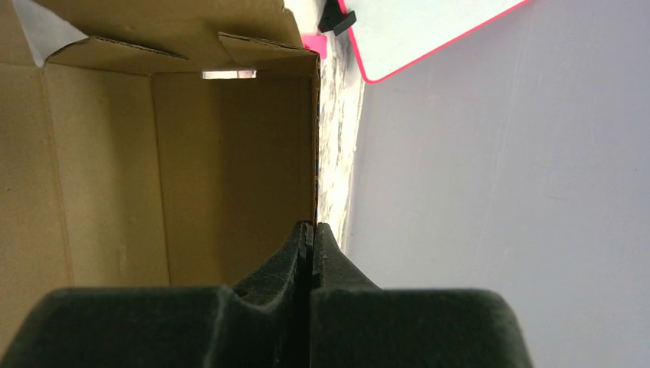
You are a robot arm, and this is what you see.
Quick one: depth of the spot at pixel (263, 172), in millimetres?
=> 180mm
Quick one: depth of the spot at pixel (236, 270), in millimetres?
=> 196mm
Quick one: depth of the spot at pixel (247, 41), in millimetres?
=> 134mm
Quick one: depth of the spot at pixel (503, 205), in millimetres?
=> 536mm
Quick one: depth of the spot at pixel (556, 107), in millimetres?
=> 478mm
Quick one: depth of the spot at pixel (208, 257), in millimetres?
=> 200mm
